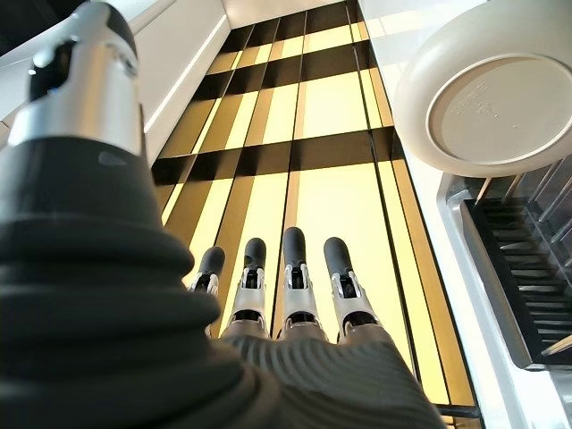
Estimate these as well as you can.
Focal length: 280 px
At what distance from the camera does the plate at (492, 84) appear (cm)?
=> ~24.8 cm
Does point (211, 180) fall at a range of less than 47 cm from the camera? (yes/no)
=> no
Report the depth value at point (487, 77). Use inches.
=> ~9.6 in
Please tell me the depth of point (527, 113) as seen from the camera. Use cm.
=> ~25.2 cm
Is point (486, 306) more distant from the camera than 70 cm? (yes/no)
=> no
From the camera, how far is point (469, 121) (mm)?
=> ~278 mm
